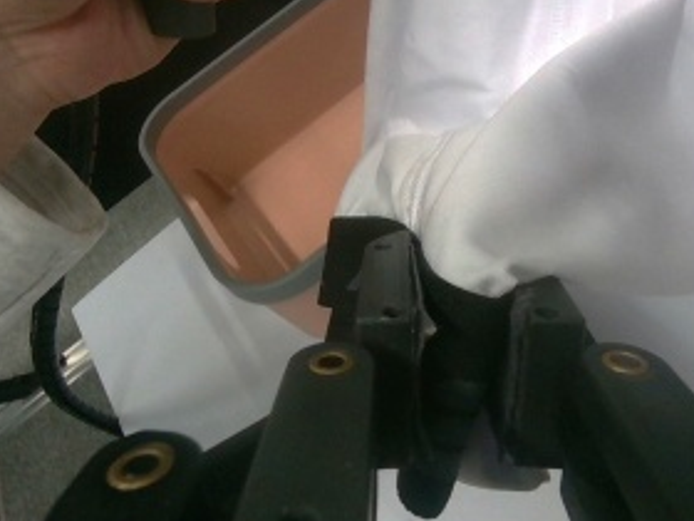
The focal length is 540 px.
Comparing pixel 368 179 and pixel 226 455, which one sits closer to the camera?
pixel 226 455

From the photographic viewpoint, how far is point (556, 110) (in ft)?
0.325

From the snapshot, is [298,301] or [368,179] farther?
[298,301]

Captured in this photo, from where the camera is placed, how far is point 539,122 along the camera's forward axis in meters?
0.099

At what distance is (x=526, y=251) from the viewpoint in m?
0.094

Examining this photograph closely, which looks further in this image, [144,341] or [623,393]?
[144,341]

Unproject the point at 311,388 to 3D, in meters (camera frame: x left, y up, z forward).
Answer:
(0.004, -0.016, 0.068)

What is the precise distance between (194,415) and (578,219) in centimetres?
30.3

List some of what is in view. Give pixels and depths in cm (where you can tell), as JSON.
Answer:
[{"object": "cloth", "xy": [640, 127]}, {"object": "tray", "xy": [244, 279], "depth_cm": 28.4}]

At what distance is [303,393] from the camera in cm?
6.7

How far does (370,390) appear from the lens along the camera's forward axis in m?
0.067

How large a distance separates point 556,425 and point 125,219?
1.525 m

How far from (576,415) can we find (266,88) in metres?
0.368

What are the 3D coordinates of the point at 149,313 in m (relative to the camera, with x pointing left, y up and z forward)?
(0.142, -0.038, 0.405)

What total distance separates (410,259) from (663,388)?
5.0 centimetres

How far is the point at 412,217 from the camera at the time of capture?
127 mm

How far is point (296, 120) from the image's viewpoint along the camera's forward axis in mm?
422

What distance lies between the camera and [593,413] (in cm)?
6.4
